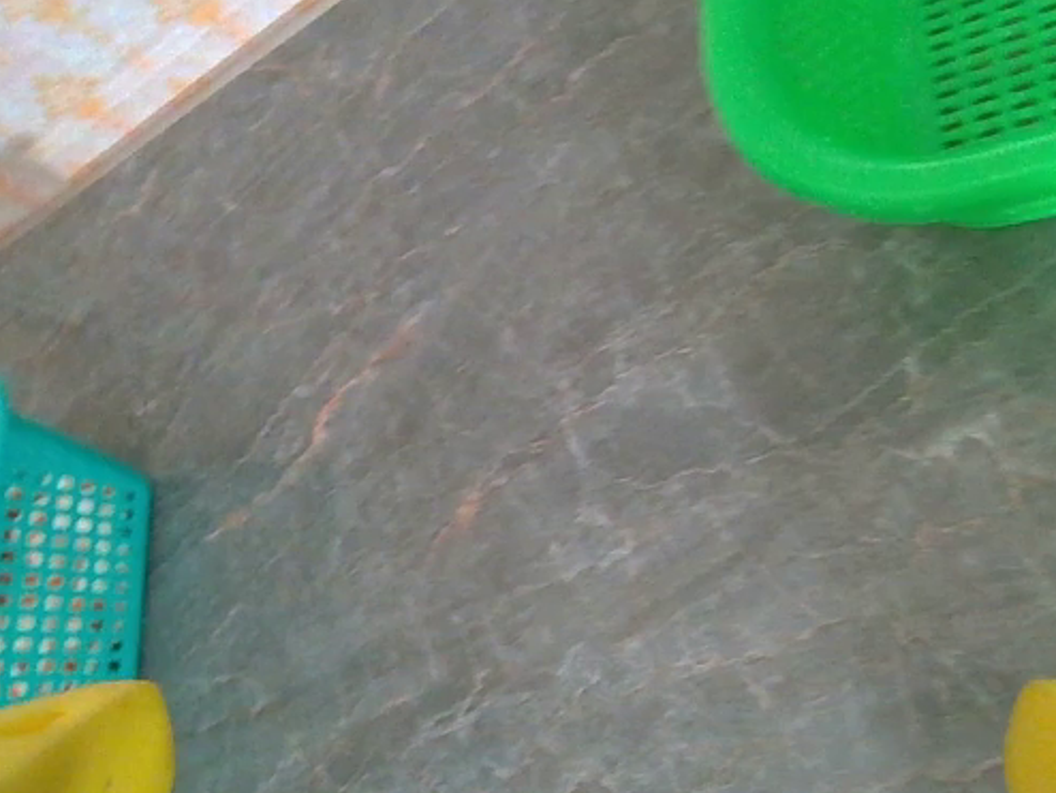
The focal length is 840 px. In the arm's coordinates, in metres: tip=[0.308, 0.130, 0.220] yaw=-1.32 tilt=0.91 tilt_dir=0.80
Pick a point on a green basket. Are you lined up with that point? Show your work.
Green basket: at (973, 63)
Spot straight below the gripper: (952, 678)
Offset right in the image ≈ 0.033 m
Offset up in the image ≈ 0.205 m
Image right, in the arm's axes = (cos(yaw), sin(yaw)) = (cos(-1.32), sin(-1.32)) = (0.248, -0.969)
Image up, in the arm's axes = (-sin(yaw), cos(yaw)) = (0.969, 0.248)
Move = offset right · image right + offset up · image up = 0.033 · (0.248, -0.969) + 0.205 · (0.969, 0.248) = (0.207, 0.019) m
Goal = tip + move = (0.308, 0.130) + (0.207, 0.019) = (0.515, 0.149) m
Length of the move = √(0.207² + 0.019²) = 0.208 m
Lined up (within 0.02 m)? 0.208 ≥ 0.02, so no
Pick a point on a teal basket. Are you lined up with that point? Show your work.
Teal basket: at (52, 601)
Spot straight below the gripper: (952, 678)
Offset right in the image ≈ -0.418 m
Offset up in the image ≈ 0.032 m
Image right, in the arm's axes = (cos(yaw), sin(yaw)) = (cos(-1.32), sin(-1.32)) = (0.248, -0.969)
Image up, in the arm's axes = (-sin(yaw), cos(yaw)) = (0.969, 0.248)
Move = offset right · image right + offset up · image up = -0.418 · (0.248, -0.969) + 0.032 · (0.969, 0.248) = (-0.073, 0.413) m
Goal = tip + move = (0.308, 0.130) + (-0.073, 0.413) = (0.235, 0.543) m
Length of the move = √((-0.073)² + 0.413²) = 0.419 m
Lined up (within 0.02 m)? 0.419 ≥ 0.02, so no
